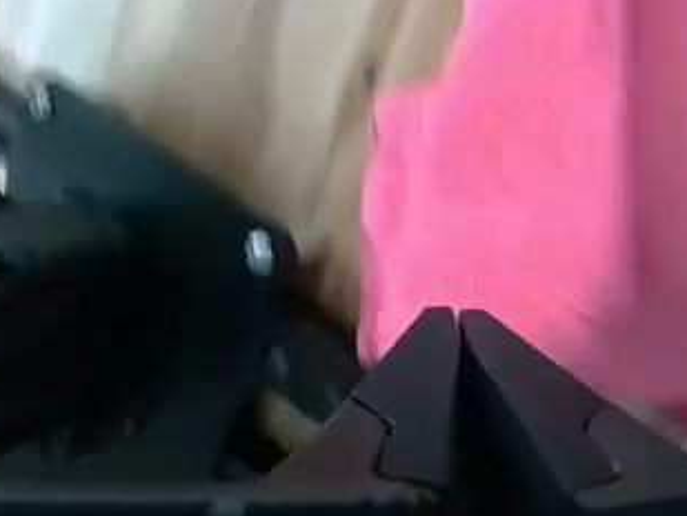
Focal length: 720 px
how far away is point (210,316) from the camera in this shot The distance from the camera to point (210,316) is 0.228 meters.
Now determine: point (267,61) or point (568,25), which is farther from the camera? Of the pair point (267,61) and point (568,25), the one farther out is point (267,61).
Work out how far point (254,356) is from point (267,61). The straight-line distance between point (254,356) and point (267,61) is 0.093 meters.
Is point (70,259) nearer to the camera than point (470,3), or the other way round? Point (470,3) and point (70,259) differ in depth, and the closer of them is point (470,3).
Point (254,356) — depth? Along the camera's viewing axis, point (254,356) is 0.226 meters out.
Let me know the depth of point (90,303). From where the picture was taken, point (90,303) is about 0.204 meters away.
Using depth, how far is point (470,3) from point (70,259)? The vector from point (470,3) to point (70,259) has a length of 0.124 meters.
